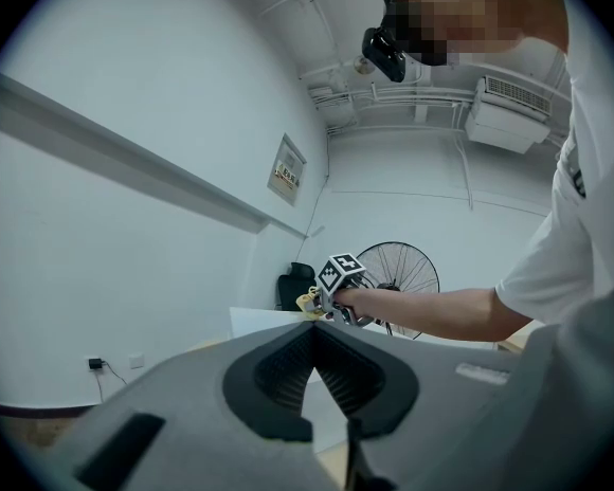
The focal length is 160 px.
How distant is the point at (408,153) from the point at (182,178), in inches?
88.3 in
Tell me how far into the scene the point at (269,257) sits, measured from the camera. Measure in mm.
1408 mm
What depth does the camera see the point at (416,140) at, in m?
1.566 m
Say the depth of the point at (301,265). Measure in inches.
66.9 in
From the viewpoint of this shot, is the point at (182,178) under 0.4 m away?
no
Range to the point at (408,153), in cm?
160.0 cm
